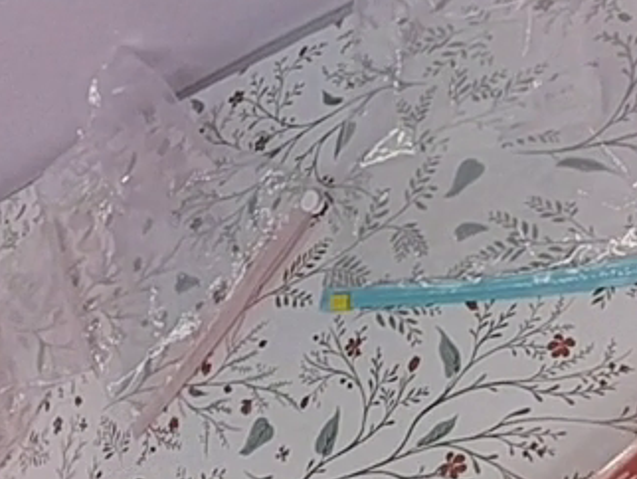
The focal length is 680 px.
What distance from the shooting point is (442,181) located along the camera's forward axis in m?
0.44

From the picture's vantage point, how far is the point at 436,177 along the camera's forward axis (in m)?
0.44

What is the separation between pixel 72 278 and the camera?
68.5cm

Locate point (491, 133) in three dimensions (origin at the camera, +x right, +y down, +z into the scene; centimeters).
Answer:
(11.3, -6.9, 42.8)

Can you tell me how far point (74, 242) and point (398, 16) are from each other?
42.2cm

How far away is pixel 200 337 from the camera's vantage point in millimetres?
520

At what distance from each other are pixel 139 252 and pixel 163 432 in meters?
0.18

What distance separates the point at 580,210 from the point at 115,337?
42.0cm

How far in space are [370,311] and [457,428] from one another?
10.1 centimetres

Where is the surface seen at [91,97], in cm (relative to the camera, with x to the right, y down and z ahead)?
(-23.8, -14.1, 66.5)

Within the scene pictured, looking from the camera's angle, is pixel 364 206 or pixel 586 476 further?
pixel 364 206

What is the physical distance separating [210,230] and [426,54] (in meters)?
0.23

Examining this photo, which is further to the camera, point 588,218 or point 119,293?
point 119,293

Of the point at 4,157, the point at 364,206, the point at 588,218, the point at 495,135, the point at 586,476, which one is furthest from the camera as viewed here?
the point at 4,157

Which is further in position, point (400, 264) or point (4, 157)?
point (4, 157)

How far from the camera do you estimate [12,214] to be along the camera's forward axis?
0.84 metres

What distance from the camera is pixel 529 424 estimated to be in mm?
342

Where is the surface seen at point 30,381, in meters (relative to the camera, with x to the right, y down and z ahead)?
(-0.307, 0.151, 0.666)

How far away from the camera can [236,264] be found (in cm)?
52.8

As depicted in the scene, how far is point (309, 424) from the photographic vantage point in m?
0.43

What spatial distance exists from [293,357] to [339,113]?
19.4 centimetres

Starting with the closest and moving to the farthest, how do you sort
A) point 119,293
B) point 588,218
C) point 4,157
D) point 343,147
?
1. point 588,218
2. point 343,147
3. point 119,293
4. point 4,157

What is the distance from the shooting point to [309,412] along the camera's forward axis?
0.44 m
